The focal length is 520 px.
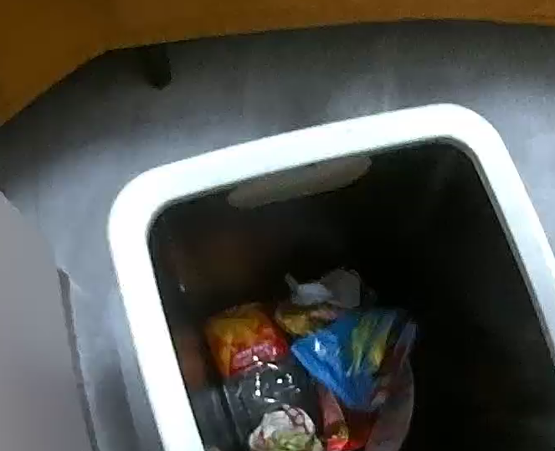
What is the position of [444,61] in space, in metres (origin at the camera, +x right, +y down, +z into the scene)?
(0.222, -0.233, 0.661)

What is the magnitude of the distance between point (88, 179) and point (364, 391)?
1.288ft

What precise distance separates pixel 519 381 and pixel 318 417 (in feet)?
0.706

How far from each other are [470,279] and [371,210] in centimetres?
8.1

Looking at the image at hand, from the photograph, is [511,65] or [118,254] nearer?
[118,254]

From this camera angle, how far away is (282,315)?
18.41 inches

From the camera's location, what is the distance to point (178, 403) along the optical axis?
0.211 metres

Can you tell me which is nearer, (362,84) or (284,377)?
(284,377)

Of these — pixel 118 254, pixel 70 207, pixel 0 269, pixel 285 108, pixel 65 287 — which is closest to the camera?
pixel 118 254

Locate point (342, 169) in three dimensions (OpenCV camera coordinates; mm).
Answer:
(34, -30, 273)

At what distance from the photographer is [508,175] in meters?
0.259

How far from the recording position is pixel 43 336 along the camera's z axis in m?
0.365

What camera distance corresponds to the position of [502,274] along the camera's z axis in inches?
10.49

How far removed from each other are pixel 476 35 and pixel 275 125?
34.0 cm

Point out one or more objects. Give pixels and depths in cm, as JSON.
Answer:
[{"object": "blue chip bag", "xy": [361, 353], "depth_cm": 42.3}, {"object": "crumpled green-and-white wrapper", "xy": [285, 445], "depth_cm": 42.0}, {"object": "orange packet", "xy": [244, 345], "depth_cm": 46.2}, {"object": "white square trash bin", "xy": [135, 282], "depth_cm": 22.9}]

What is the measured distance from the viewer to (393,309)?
0.440m

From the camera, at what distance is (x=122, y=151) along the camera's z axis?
0.594m

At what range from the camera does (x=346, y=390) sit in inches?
16.60
